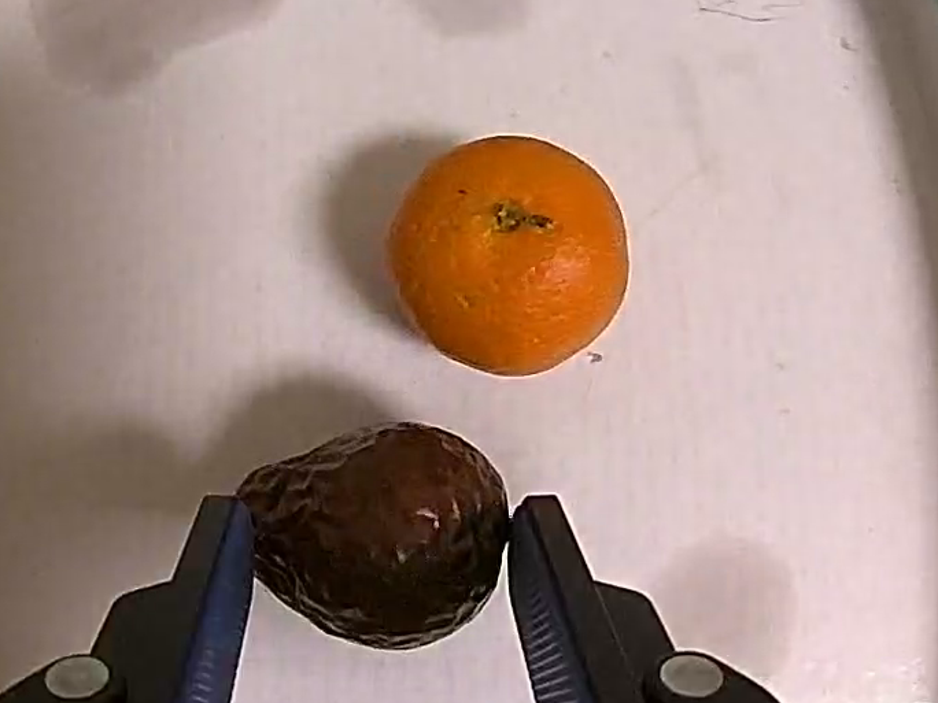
To grasp the orange seen at 509,237, the gripper must open about 3.7 centimeters.
In this image, the depth of the white tray seen at 82,107 is roughly 16.8 centimeters.
